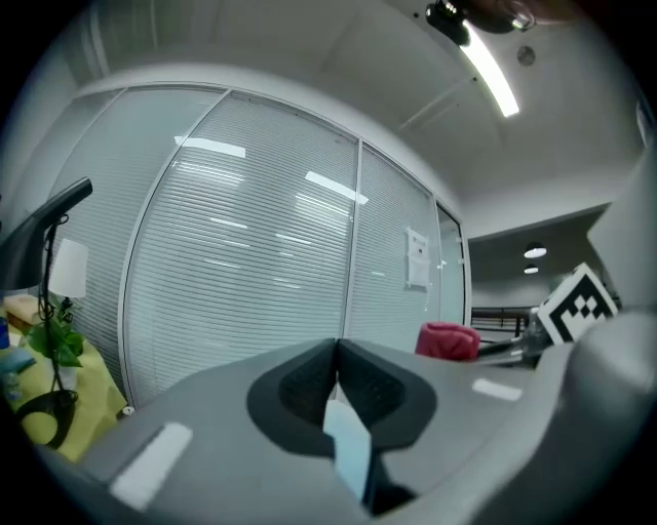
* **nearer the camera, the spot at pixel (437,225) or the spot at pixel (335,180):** spot at pixel (335,180)
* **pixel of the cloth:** (449,339)
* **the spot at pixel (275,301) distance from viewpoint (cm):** 69.2
